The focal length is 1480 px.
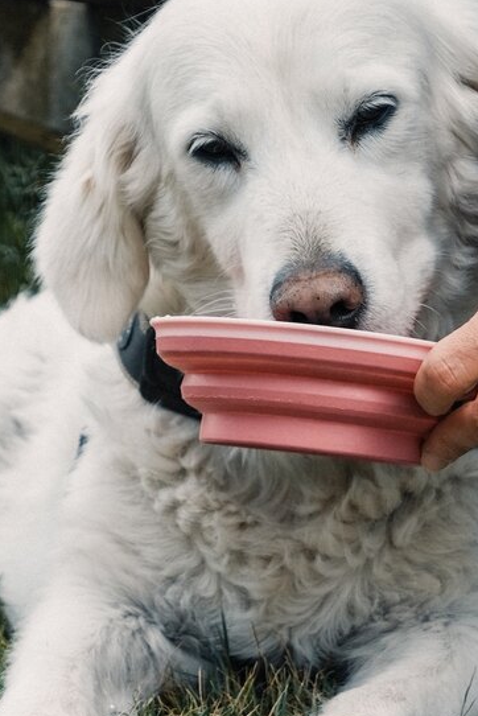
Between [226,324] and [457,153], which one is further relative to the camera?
[457,153]

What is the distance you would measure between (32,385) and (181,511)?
90cm

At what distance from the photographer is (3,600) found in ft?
8.84

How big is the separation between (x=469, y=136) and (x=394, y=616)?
2.48 ft

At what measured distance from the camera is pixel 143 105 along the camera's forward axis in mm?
2416

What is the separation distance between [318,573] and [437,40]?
33.8 inches

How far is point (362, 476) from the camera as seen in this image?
7.50 ft

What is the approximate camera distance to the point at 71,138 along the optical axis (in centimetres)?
275

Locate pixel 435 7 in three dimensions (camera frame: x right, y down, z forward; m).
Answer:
(0.32, -0.56, 2.42)

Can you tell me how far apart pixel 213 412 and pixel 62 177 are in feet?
2.79

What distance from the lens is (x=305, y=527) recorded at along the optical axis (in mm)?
2294

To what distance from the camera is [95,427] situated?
2.56 metres

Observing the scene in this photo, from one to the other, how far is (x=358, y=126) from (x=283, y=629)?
0.77m

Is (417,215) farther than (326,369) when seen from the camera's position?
Yes

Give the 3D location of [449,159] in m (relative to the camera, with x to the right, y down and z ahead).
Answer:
(0.32, -0.31, 2.30)

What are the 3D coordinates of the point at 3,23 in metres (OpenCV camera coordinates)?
(-0.62, -0.87, 3.86)

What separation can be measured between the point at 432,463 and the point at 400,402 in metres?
0.13

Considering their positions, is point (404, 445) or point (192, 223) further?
point (192, 223)

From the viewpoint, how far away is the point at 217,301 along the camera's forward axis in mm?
2322

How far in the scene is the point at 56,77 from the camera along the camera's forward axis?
4.04m

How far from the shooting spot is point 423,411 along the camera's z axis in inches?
72.4
